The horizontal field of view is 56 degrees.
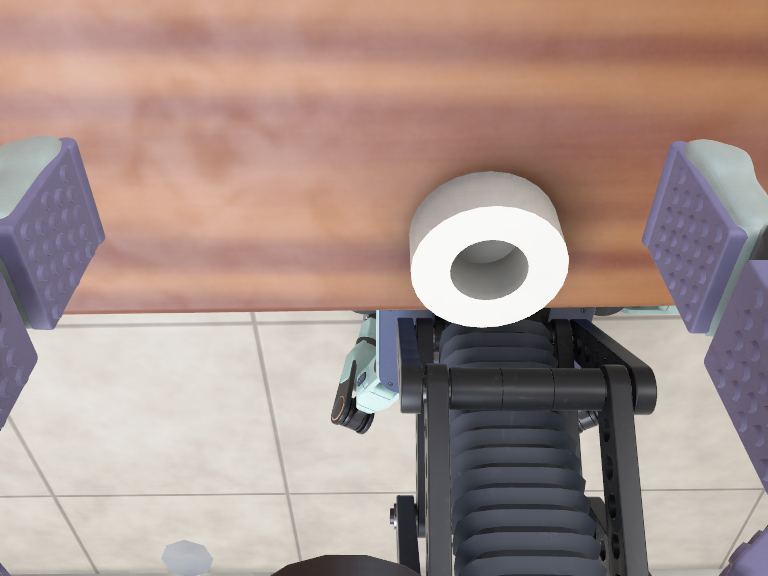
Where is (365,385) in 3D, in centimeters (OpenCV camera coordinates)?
(-3.0, 16.0, 119.3)

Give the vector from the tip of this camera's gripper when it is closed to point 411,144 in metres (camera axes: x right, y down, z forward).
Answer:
(0.013, -0.041, 0.165)

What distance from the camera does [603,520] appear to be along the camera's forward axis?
85.6 cm

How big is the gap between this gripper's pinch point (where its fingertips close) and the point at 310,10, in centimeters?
15.5

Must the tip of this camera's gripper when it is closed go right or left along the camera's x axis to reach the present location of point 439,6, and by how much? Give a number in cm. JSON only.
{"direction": "right", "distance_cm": 2.2}

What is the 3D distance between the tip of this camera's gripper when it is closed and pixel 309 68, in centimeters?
16.0

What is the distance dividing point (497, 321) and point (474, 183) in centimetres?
6.7

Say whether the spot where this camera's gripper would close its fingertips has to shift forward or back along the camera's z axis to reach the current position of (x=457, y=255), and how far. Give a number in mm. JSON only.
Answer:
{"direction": "forward", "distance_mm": 204}

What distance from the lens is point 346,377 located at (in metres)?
1.28

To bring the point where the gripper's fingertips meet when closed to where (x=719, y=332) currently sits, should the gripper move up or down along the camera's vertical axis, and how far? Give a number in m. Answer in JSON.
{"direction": "down", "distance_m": 0.026}

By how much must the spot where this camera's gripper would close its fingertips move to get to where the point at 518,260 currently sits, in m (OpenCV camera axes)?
(0.063, 0.007, 0.192)

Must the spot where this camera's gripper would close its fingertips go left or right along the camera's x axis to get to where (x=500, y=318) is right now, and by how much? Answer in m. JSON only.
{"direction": "right", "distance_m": 0.055}

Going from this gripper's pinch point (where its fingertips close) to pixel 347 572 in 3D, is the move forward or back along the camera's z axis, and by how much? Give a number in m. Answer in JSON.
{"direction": "back", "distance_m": 0.105}

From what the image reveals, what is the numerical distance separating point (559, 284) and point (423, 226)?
0.07 meters

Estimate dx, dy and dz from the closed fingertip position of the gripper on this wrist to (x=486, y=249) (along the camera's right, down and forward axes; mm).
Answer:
(50, 1, 201)

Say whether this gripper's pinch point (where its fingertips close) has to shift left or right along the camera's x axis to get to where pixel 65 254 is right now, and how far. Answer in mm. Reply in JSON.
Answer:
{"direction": "left", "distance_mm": 54}

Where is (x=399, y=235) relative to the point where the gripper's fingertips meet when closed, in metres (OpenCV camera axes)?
(0.009, -0.005, 0.196)

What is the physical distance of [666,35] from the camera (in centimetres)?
27.3

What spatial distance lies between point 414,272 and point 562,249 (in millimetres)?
63

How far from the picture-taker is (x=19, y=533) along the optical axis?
1.98m
